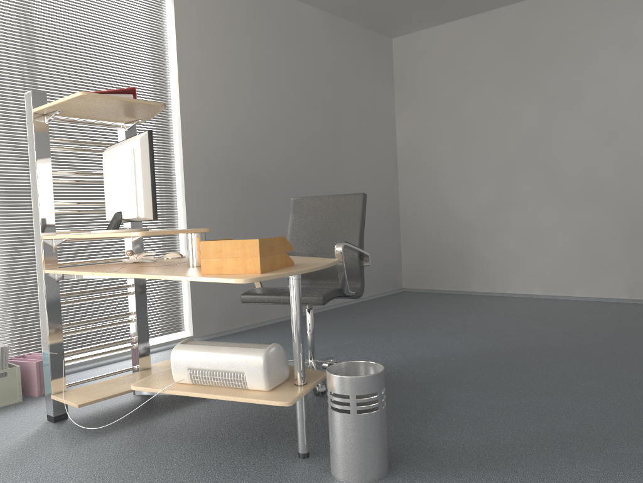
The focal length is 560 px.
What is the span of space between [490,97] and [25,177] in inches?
177

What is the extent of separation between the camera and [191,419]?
2.61 m

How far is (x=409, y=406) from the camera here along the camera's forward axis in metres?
2.64

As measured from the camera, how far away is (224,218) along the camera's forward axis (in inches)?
180

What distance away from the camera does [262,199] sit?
4916mm

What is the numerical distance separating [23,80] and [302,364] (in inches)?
104

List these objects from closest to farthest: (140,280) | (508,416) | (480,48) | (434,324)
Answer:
(508,416) → (140,280) → (434,324) → (480,48)

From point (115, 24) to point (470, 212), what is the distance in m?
3.96

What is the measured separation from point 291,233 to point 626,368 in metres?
2.03

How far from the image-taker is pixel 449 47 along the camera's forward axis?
20.1 feet

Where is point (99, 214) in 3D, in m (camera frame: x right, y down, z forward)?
(-1.52, -0.18, 3.82)

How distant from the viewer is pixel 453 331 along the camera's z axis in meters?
4.25

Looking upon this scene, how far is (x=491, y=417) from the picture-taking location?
96.4 inches

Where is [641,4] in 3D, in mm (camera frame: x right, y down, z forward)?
(2841, -2105, 4944)

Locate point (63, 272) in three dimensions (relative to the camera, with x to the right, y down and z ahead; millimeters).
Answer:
(-1142, 135, 2468)

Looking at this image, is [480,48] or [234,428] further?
[480,48]

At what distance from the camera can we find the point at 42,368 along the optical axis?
312 centimetres

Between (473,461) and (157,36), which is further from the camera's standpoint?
(157,36)

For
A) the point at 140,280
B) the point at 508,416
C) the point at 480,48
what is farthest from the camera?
the point at 480,48

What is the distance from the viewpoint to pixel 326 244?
3242 mm

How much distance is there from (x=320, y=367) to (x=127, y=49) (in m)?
2.65

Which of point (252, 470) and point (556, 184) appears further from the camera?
point (556, 184)

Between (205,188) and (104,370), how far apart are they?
158 centimetres
